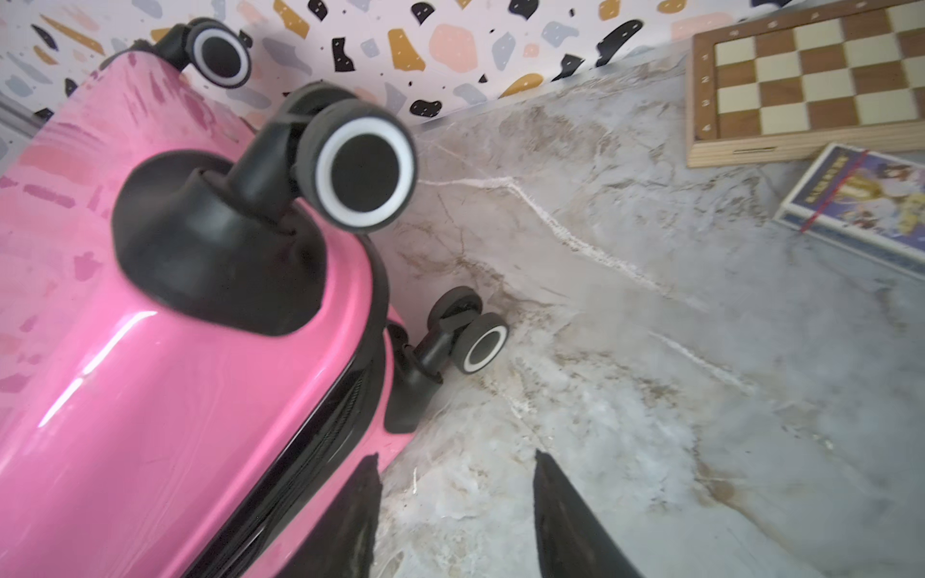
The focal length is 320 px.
How deep is the chessboard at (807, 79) relative to the fingertips, in the gripper's pointing direction?
=> approx. 22.3 cm
how much further does the gripper need to advance to be level with the wheel at (483, 338)
=> approx. 14.8 cm
What two moves in the plane perpendicular to the gripper's axis would put the TCP in line with the chessboard?
=> right by 26.3 cm, up by 10.9 cm
Where's the wheel at (483, 338) relative to the claw, left or right?
=> right
